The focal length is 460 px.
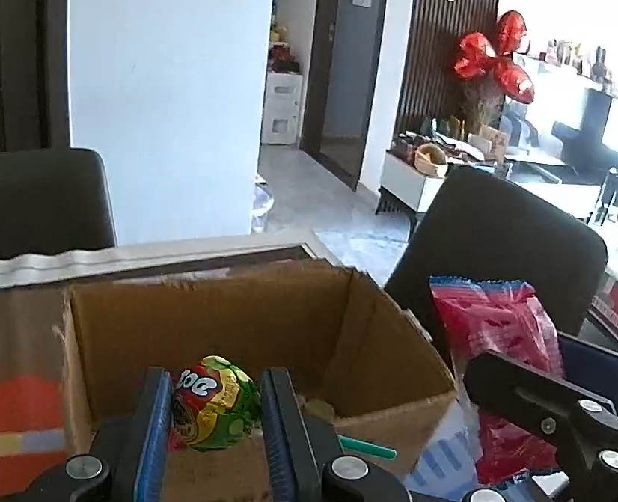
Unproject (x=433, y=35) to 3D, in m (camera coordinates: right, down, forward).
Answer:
(0.752, -1.200, 2.346)

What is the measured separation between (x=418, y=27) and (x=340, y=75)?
1.264 meters

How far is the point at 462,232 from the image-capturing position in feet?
2.718

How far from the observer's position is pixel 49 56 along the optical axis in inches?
40.52

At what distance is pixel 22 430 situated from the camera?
327mm

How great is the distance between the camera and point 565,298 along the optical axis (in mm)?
679

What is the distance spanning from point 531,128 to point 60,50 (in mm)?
3497

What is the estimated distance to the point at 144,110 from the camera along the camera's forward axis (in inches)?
48.64

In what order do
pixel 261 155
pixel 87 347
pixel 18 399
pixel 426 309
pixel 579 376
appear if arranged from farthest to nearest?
pixel 261 155 > pixel 426 309 > pixel 18 399 > pixel 87 347 > pixel 579 376

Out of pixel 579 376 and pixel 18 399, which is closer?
pixel 579 376

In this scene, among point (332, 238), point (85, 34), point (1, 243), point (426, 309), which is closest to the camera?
point (1, 243)

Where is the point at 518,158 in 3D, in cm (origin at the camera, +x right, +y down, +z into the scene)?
(149.9, -63.7, 296.0)

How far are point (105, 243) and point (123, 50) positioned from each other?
2.365ft

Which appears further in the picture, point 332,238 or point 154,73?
point 332,238

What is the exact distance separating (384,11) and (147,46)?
5.948 feet

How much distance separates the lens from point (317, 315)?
1.259 ft

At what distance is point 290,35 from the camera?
3.581 m

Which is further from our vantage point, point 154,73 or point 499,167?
point 499,167

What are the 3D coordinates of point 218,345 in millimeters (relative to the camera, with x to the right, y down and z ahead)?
(-71, 75, 357)

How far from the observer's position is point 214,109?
1.335 metres

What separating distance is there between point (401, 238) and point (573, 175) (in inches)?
69.50

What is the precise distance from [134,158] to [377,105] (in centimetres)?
178.6

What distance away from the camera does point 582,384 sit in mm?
151
